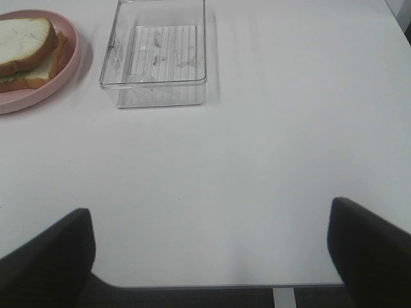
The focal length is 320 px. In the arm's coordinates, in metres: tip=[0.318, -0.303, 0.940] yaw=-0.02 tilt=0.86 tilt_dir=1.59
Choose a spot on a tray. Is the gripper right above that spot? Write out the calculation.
Tray: at (155, 55)
Where the gripper would land: (210, 279)
Offset right in the picture ≈ -0.079 m
Offset up in the picture ≈ 0.315 m
Picture right, in the arm's axes = (cos(yaw), sin(yaw)) = (cos(-0.02), sin(-0.02)) = (1.000, -0.020)
Picture up, in the arm's axes = (-sin(yaw), cos(yaw)) = (0.020, 1.000)
Move = offset right · picture right + offset up · picture up = -0.079 · (1.000, -0.020) + 0.315 · (0.020, 1.000) = (-0.073, 0.317) m
Goal = tip + move = (0.318, -0.303) + (-0.073, 0.317) = (0.245, 0.014) m
Distance to move = √((-0.073)² + 0.317²) = 0.325 m
Lined up (within 0.02 m)? 0.325 ≥ 0.02, so no
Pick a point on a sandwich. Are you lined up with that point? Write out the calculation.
Sandwich: at (27, 50)
Where the gripper would land: (210, 279)
Offset right in the picture ≈ -0.237 m
Offset up in the picture ≈ 0.279 m
Picture right, in the arm's axes = (cos(yaw), sin(yaw)) = (cos(-0.02), sin(-0.02)) = (1.000, -0.020)
Picture up, in the arm's axes = (-sin(yaw), cos(yaw)) = (0.020, 1.000)
Move = offset right · picture right + offset up · picture up = -0.237 · (1.000, -0.020) + 0.279 · (0.020, 1.000) = (-0.231, 0.284) m
Goal = tip + move = (0.318, -0.303) + (-0.231, 0.284) = (0.087, -0.019) m
Distance to move = √((-0.231)² + 0.284²) = 0.366 m
Lined up (within 0.02 m)? 0.366 ≥ 0.02, so no
